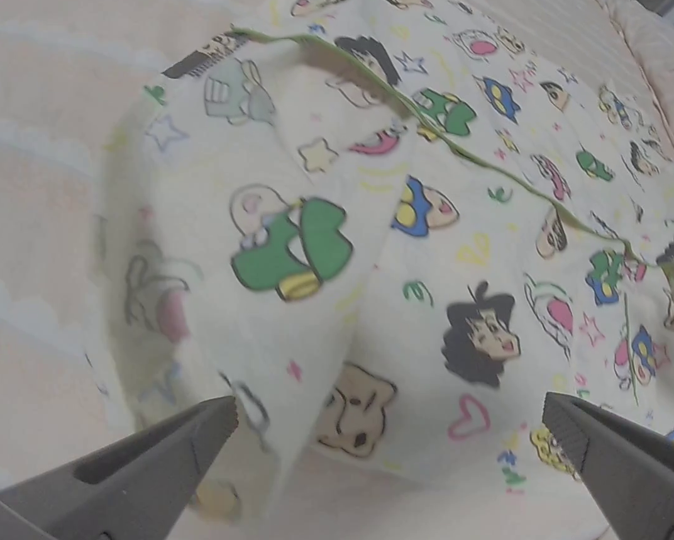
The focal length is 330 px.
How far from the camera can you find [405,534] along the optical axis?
12.7cm

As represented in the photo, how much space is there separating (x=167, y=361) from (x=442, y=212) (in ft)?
0.510

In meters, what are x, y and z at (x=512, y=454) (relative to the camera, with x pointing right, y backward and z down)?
(0.086, -0.140, 0.097)

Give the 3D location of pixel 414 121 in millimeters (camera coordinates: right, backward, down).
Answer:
(47, -188, -93)

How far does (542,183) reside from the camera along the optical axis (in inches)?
7.85

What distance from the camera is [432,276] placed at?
16.5 cm

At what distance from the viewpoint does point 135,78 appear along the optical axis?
161 millimetres

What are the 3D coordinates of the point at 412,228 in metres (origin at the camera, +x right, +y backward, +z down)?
(0.040, -0.172, -0.023)

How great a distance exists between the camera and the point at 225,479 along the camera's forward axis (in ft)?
0.388

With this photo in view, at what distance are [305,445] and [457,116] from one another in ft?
0.714

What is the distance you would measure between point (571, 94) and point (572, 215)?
182mm

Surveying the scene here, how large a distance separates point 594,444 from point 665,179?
0.414m

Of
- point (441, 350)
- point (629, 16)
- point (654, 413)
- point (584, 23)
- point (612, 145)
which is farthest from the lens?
point (629, 16)

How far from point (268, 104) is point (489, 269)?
15.9cm

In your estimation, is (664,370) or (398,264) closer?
(398,264)

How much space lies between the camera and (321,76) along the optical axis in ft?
0.619

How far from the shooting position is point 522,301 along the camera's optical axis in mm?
173

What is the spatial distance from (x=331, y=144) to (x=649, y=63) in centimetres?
82.4

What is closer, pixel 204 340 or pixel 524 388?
pixel 204 340

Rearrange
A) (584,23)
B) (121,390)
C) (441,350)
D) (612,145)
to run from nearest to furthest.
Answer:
(121,390), (441,350), (612,145), (584,23)

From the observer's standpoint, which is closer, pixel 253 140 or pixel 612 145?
pixel 253 140

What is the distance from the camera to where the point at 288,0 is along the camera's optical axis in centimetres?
19.5

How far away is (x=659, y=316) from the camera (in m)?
0.198
